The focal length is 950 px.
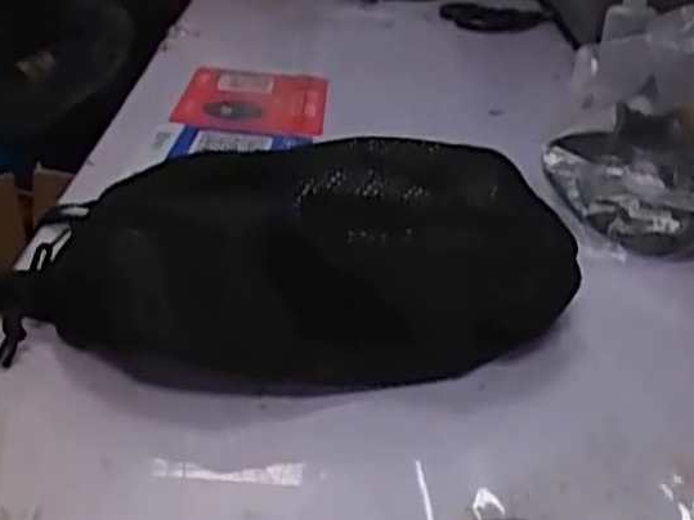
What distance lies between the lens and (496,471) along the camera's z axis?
0.40 metres

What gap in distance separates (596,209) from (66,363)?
32.6cm

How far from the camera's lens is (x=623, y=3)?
870 millimetres

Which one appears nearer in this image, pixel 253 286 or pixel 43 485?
pixel 43 485

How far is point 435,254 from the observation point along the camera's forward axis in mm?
477

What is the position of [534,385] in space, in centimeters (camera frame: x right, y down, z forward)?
(8.8, 5.9, 44.8)

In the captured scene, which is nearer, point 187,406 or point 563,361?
point 187,406

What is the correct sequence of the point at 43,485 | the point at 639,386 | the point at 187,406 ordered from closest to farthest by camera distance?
the point at 43,485
the point at 187,406
the point at 639,386

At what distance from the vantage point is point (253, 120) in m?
0.67

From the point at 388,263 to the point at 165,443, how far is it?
0.458ft

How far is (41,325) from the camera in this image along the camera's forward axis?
453 mm

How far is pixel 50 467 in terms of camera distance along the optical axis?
1.209 ft

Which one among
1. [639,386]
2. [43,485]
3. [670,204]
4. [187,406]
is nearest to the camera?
[43,485]

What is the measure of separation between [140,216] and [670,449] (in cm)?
26.1

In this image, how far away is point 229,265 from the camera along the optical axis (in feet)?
1.43

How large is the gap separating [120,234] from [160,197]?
3.0 centimetres

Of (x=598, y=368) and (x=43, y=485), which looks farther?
(x=598, y=368)

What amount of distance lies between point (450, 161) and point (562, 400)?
0.14m

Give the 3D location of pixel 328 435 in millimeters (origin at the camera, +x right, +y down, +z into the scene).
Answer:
(-8, 77, 416)

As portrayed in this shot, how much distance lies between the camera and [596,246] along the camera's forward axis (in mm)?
572

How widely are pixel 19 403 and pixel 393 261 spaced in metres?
0.18

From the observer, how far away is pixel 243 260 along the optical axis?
43.6 cm

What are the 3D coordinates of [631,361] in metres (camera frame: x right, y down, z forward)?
(0.141, 0.050, 0.478)
